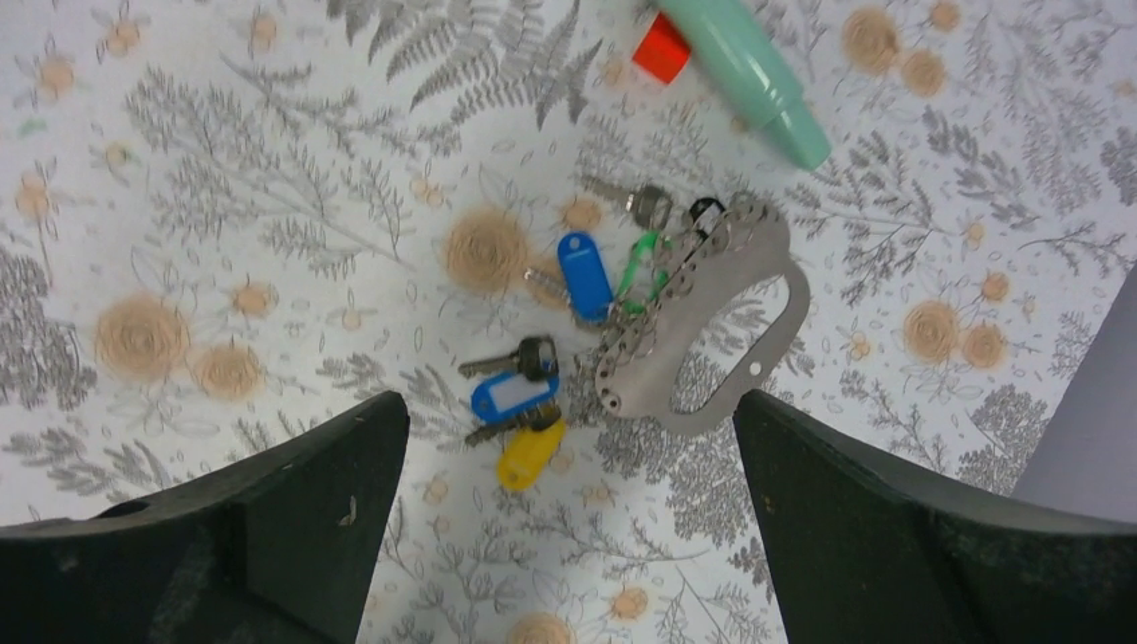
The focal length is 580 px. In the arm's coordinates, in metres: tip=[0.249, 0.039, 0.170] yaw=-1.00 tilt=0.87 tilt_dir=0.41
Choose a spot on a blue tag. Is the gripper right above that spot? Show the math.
Blue tag: pixel (578, 254)
Spot straight below the gripper: (517, 357)
Offset right in the image ≈ 0.033 m
Offset up in the image ≈ 0.056 m
Image right, in the arm's axes = (cos(yaw), sin(yaw)) = (cos(-1.00), sin(-1.00)) = (0.540, -0.841)
Image up, in the arm's axes = (-sin(yaw), cos(yaw)) = (0.841, 0.540)
Move = offset right * image right + offset up * image up = 0.033 * (0.540, -0.841) + 0.056 * (0.841, 0.540) = (0.065, 0.002) m
New position = tip + move = (0.249, 0.039) + (0.065, 0.002) = (0.314, 0.041) m
Length of the move = sqrt(0.065^2 + 0.002^2) = 0.065 m
Lined up (within 0.02 m)? 0.065 >= 0.02, so no
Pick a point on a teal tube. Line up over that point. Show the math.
Teal tube: pixel (740, 59)
Spot straight below the gripper: (517, 357)
Offset right in the image ≈ 0.113 m
Offset up in the image ≈ 0.153 m
Image right, in the arm's axes = (cos(yaw), sin(yaw)) = (cos(-1.00), sin(-1.00)) = (0.540, -0.841)
Image up, in the arm's axes = (-sin(yaw), cos(yaw)) = (0.841, 0.540)
Move = offset right * image right + offset up * image up = 0.113 * (0.540, -0.841) + 0.153 * (0.841, 0.540) = (0.190, -0.012) m
New position = tip + move = (0.249, 0.039) + (0.190, -0.012) = (0.439, 0.027) m
Length of the move = sqrt(0.190^2 + (-0.012)^2) = 0.190 m
Lined up to begin with (within 0.02 m)? 0.190 >= 0.02, so no
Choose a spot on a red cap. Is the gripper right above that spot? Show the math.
Red cap: pixel (661, 54)
Spot straight below the gripper: (517, 357)
Offset right in the image ≈ 0.074 m
Offset up in the image ≈ 0.158 m
Image right, in the arm's axes = (cos(yaw), sin(yaw)) = (cos(-1.00), sin(-1.00)) = (0.540, -0.841)
Image up, in the arm's axes = (-sin(yaw), cos(yaw)) = (0.841, 0.540)
Move = offset right * image right + offset up * image up = 0.074 * (0.540, -0.841) + 0.158 * (0.841, 0.540) = (0.173, 0.023) m
New position = tip + move = (0.249, 0.039) + (0.173, 0.023) = (0.422, 0.062) m
Length of the move = sqrt(0.173^2 + 0.023^2) = 0.175 m
Lined up (within 0.02 m)? 0.175 >= 0.02, so no
